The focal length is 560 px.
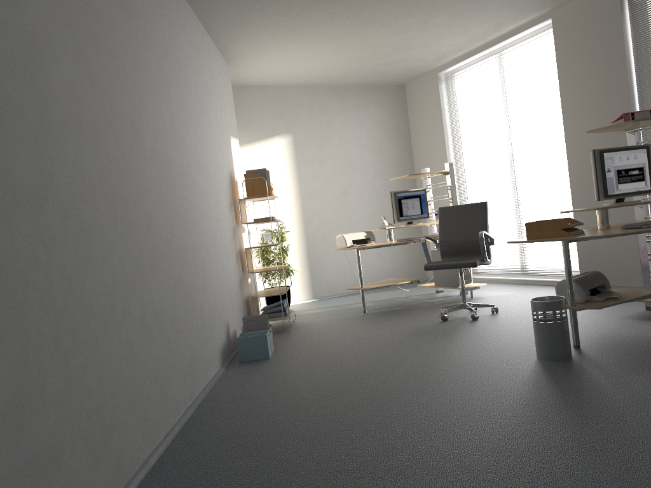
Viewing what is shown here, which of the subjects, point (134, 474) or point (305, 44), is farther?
point (305, 44)

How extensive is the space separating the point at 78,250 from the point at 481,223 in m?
4.03

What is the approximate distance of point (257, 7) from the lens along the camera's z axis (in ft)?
16.3

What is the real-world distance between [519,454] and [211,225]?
3.05 metres

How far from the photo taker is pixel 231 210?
5577 mm

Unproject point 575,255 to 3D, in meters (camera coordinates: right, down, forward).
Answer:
(2.77, 0.12, 6.24)

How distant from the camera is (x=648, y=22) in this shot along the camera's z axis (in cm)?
521

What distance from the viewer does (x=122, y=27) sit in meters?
2.99

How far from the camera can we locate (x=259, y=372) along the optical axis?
4.11 meters

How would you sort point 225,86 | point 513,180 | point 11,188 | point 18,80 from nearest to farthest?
point 11,188 → point 18,80 → point 225,86 → point 513,180

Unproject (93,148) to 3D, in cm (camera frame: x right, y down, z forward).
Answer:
(-100, -41, 242)

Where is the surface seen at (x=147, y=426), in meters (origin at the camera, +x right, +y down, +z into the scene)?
(-0.84, 0.86, 2.65)

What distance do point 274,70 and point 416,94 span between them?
2.42 metres

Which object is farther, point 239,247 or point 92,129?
point 239,247

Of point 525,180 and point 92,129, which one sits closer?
point 92,129

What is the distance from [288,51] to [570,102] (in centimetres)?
310

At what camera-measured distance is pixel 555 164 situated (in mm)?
6339

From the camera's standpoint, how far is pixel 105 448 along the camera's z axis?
219 centimetres

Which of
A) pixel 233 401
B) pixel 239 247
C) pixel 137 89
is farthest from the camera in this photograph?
pixel 239 247

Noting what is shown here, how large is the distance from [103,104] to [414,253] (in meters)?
6.48

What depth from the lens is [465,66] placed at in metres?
7.56

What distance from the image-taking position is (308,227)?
7.83 metres

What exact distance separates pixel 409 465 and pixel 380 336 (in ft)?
8.50
